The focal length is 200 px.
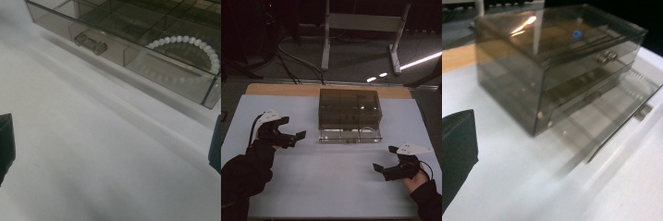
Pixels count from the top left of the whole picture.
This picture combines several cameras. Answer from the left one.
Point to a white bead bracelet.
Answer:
(191, 49)

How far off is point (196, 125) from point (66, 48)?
181mm

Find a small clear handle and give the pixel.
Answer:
[91, 42]

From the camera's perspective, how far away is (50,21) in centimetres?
21.6

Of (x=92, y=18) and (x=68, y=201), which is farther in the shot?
(x=92, y=18)

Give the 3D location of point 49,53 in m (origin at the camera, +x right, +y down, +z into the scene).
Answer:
(-0.080, -0.074, 0.254)

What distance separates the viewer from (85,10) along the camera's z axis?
27.9 centimetres

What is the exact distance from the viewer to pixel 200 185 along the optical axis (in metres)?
0.150

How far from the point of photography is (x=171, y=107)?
0.195 meters

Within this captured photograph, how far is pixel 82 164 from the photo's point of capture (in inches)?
6.32

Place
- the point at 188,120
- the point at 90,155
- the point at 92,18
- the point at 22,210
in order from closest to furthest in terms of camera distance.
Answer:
the point at 22,210 < the point at 90,155 < the point at 188,120 < the point at 92,18

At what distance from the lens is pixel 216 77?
0.133 metres

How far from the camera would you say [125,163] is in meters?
0.161

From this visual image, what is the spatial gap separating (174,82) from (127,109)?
53 millimetres

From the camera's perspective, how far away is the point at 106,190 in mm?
148

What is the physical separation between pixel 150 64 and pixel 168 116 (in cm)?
5.4

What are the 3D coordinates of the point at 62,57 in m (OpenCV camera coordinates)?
(-0.060, -0.067, 0.249)

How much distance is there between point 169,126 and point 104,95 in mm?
70

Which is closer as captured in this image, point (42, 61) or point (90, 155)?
point (90, 155)
